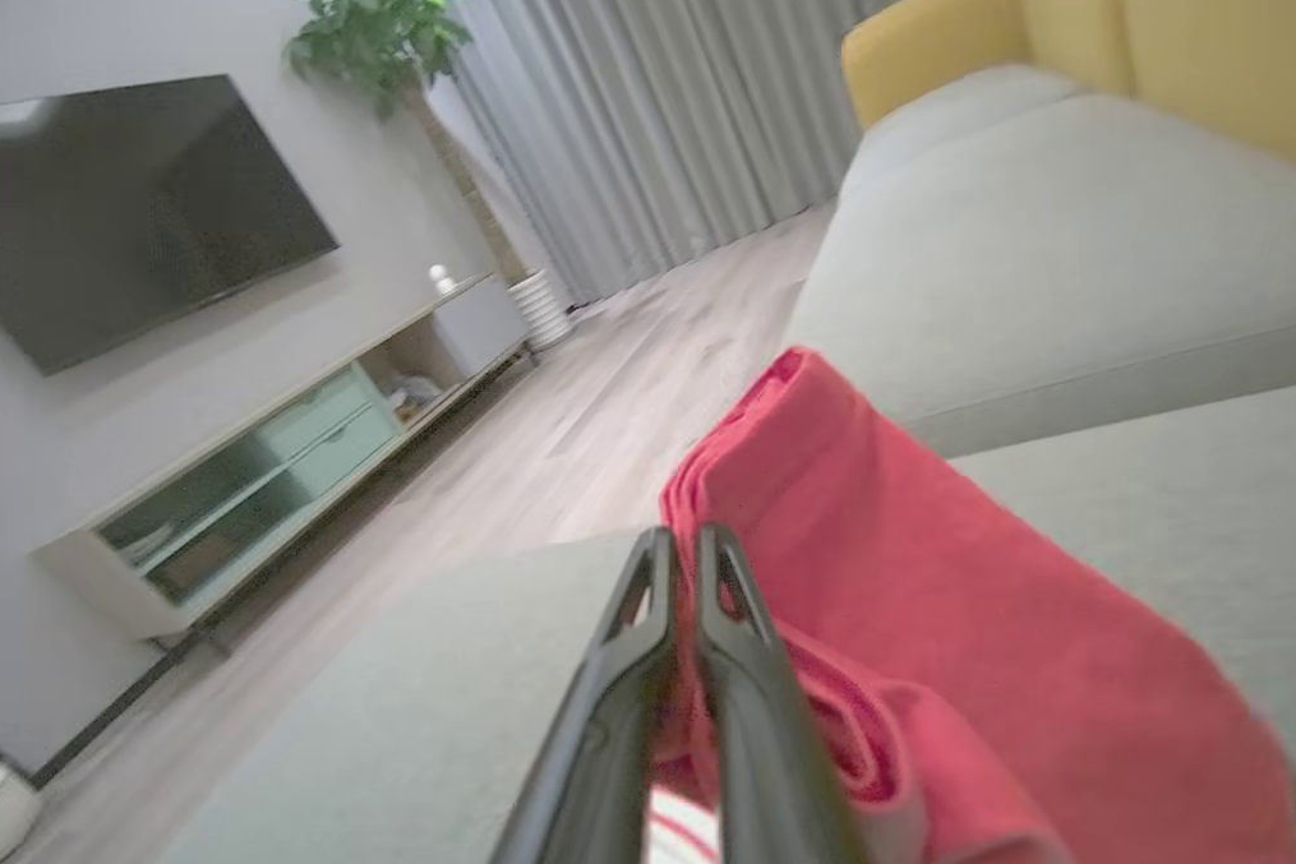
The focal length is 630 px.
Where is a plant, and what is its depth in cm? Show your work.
Pixel: (379, 38)
Edge pixels: (289, 52), (451, 52)
Apparent span = 451 - 289 = 162 px
Actual span: about 68.2 cm
Depth = focal length * actual span / apparent span = 630 * 68.2 / 162 = 265.2 cm
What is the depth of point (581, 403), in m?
2.267
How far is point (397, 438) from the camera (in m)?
2.357
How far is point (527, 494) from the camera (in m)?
1.760
